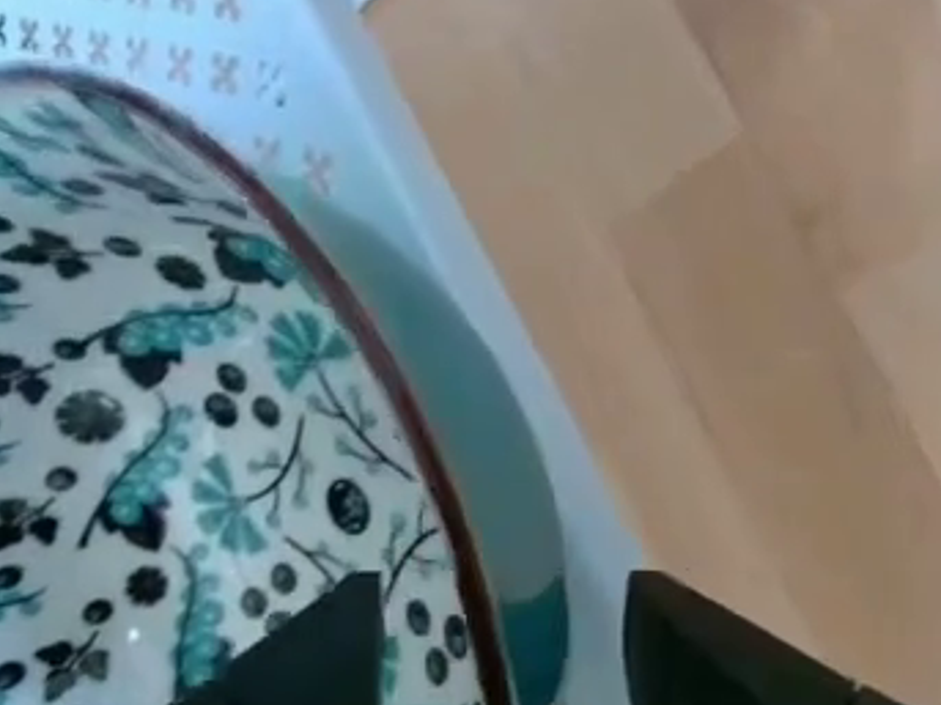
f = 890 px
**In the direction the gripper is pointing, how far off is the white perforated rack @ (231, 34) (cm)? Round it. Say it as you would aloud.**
Five centimetres.

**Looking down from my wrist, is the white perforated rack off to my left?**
Yes.

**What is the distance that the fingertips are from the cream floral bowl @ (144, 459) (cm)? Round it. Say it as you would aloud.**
Eight centimetres.

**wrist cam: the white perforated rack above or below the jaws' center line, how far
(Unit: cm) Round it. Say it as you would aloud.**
Up by seven centimetres.

